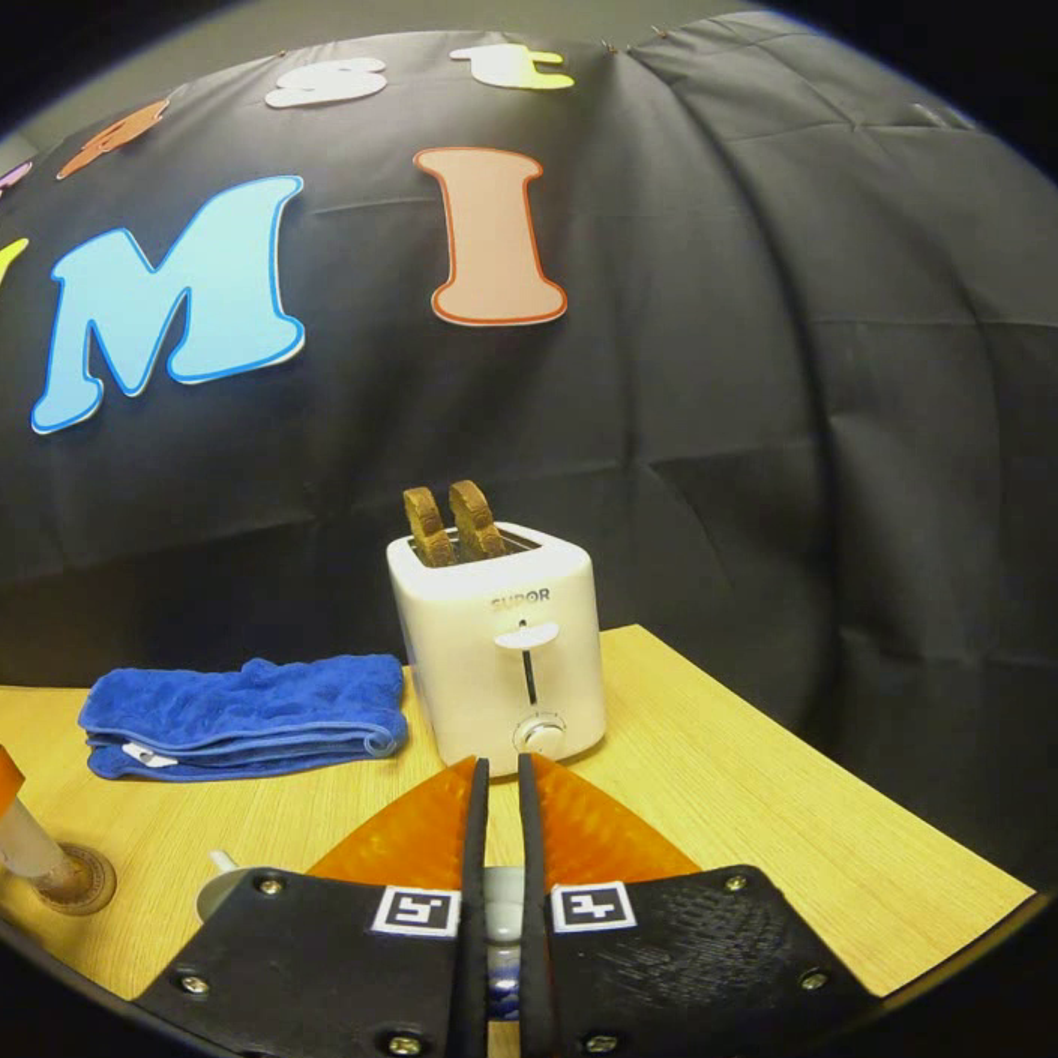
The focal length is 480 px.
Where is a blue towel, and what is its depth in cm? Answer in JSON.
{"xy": [272, 718], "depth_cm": 36.0}
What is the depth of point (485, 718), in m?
0.293
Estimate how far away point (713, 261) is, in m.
0.446
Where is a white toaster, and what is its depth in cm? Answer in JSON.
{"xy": [498, 613], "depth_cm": 27.7}
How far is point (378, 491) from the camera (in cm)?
48.7
